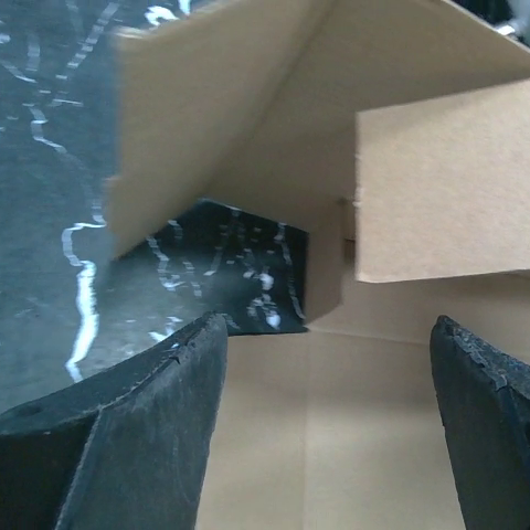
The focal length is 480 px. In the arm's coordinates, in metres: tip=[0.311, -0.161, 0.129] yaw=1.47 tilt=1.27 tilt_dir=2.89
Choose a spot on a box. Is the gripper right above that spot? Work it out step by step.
Box: at (510, 203)
Where the gripper would land: (233, 373)
Error right in the picture ≈ 0.025 m
Error up in the picture ≈ 0.023 m
Picture right, in the arm's axes = (cos(yaw), sin(yaw)) = (cos(1.47), sin(1.47)) = (0.101, 0.995)
Picture up, in the arm's axes = (-sin(yaw), cos(yaw)) = (-0.995, 0.101)
Move = error right × picture right + error up × picture up = 0.025 × (0.101, 0.995) + 0.023 × (-0.995, 0.101) = (-0.020, 0.027) m
Target = tip + move = (0.311, -0.161) + (-0.020, 0.027) = (0.291, -0.134) m
Distance to move = √((-0.020)² + 0.027²) = 0.034 m
Lined up (within 0.02 m)? 0.034 ≥ 0.02, so no
